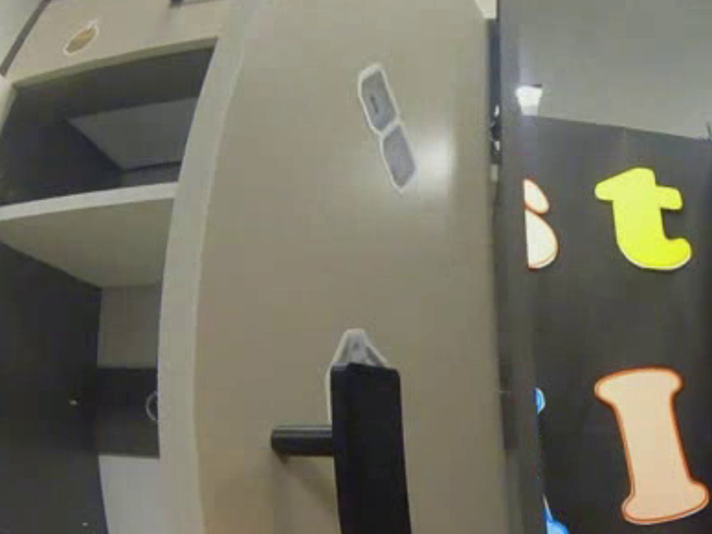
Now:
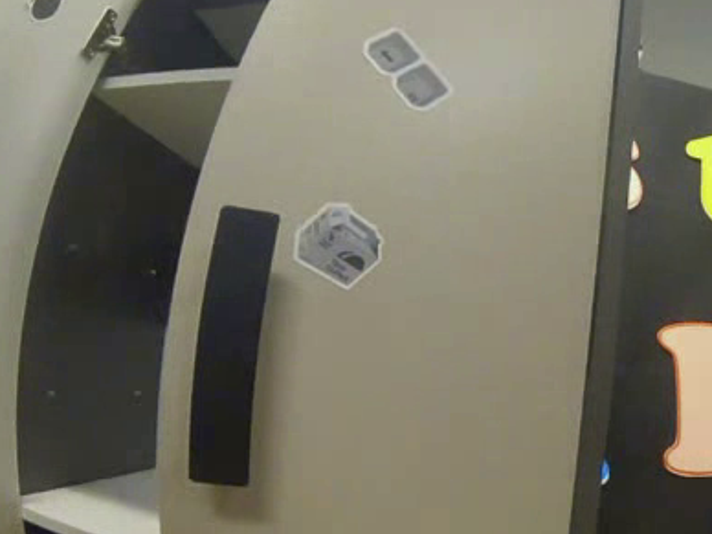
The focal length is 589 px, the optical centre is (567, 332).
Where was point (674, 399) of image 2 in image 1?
[621, 449]
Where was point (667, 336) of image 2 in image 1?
[604, 388]
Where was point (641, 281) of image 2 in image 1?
[566, 336]
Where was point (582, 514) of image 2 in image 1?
out of view
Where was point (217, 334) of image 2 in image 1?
moved
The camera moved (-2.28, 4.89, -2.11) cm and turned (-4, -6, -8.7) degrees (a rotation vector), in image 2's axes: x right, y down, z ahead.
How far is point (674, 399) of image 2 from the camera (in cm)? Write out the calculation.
In image 1: (621, 449)
Lens distortion: too large to triangulate
Estimated depth ~ 100.5 cm
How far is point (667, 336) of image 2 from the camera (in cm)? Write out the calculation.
In image 1: (604, 388)
Lens distortion: too large to triangulate
Estimated depth ~ 102.5 cm
